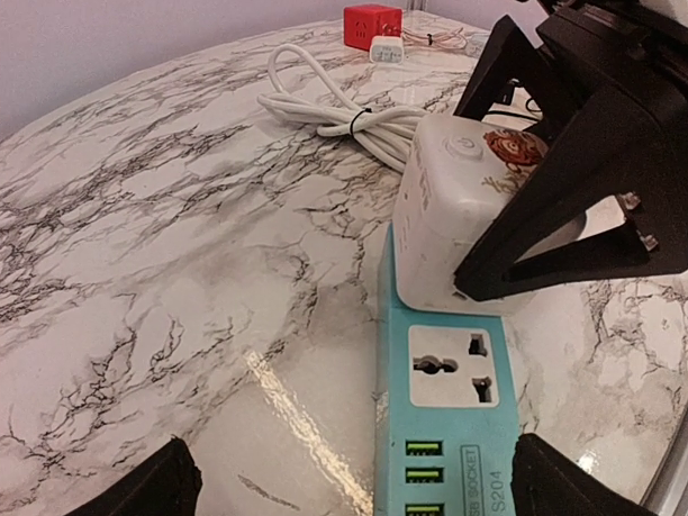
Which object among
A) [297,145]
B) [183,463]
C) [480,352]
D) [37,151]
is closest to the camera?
[183,463]

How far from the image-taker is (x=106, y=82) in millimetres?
471

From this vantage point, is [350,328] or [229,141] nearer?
[350,328]

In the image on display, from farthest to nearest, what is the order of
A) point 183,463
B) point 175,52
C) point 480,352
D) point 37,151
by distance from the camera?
point 175,52 > point 37,151 > point 480,352 > point 183,463

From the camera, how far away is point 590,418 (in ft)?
0.468

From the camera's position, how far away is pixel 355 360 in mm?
170

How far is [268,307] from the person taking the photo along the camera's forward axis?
0.191 meters

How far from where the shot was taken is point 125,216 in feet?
0.801

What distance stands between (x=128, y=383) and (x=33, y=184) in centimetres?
27.4

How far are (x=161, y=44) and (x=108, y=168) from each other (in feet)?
1.112

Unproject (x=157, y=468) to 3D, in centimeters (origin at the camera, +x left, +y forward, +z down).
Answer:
(4.5, 7.4, 5.0)

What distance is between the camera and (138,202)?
0.254 meters

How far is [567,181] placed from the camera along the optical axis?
0.084m

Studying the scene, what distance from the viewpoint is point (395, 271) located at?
15.1 centimetres

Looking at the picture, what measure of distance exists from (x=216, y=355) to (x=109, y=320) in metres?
0.072

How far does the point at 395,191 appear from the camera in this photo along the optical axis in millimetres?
253

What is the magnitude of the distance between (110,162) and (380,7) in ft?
1.329

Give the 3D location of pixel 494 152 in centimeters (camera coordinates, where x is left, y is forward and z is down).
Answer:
(-5.3, 12.4, -3.8)

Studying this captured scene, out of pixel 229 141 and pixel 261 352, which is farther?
pixel 229 141

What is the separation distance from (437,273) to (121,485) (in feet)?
0.375

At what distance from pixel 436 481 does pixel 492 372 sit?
1.86 inches

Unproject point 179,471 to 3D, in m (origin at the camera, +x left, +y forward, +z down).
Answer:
(0.044, 0.084, 0.056)
